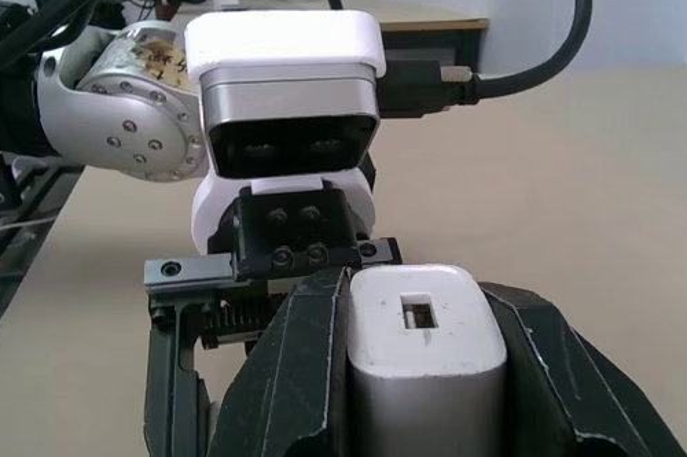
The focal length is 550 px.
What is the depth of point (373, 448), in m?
0.07
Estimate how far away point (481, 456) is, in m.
0.07
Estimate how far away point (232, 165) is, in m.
0.14
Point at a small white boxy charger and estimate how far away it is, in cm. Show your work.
Position in the image: (425, 341)
Edges: (354, 408), (501, 406)
Span in the image = sqrt((501 - 354)^2 + (408 - 406)^2) = 147 px
Real span ≈ 2.0 cm
Depth = focal length * real span / span in the image = 550 * 2.0 / 147 = 7.5 cm
